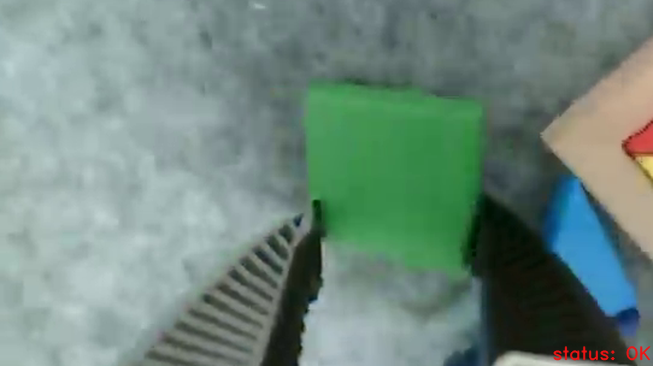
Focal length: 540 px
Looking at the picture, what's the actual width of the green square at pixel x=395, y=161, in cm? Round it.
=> ~4 cm.
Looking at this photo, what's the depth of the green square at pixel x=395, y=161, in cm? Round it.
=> ~11 cm.
